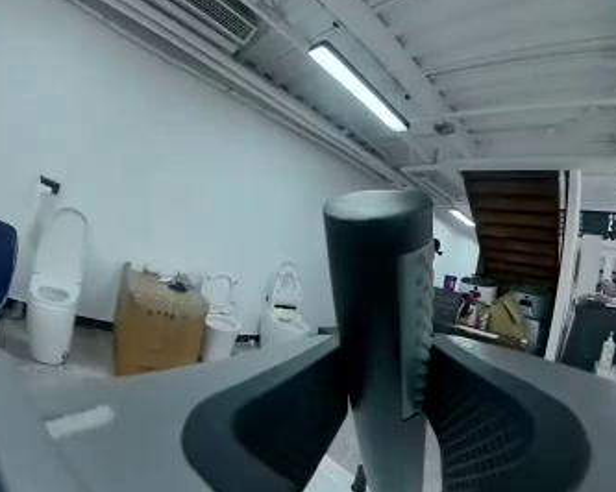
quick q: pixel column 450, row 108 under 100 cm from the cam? No.
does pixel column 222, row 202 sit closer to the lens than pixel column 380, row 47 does No.
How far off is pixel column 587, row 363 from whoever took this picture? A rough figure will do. 169 cm.
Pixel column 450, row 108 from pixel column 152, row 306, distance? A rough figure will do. 303 cm.
